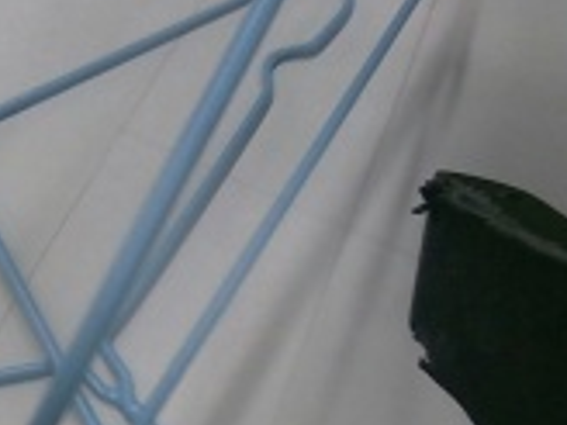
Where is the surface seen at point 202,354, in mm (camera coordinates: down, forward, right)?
(46, 240, -27)

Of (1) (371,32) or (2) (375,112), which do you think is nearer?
(2) (375,112)

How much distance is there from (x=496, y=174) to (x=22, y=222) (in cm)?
18.4

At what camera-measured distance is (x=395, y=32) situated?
349 millimetres

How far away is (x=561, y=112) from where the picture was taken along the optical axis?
34.3cm

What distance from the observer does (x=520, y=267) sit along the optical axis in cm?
9.6

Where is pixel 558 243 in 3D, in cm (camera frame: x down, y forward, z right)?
(0.4, 9.4, 3.1)

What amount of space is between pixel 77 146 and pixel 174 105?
0.044 metres

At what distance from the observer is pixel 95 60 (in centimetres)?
30.0

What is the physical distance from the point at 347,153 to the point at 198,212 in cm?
6.9

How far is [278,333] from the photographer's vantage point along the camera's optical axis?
252 mm

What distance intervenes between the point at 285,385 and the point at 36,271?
9.0 centimetres

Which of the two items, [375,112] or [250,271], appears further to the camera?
[375,112]

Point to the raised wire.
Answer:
(157, 202)

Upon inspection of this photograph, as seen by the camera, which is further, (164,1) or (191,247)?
(164,1)

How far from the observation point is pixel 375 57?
0.338 metres

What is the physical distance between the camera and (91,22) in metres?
0.312

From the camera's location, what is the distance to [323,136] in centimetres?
30.4
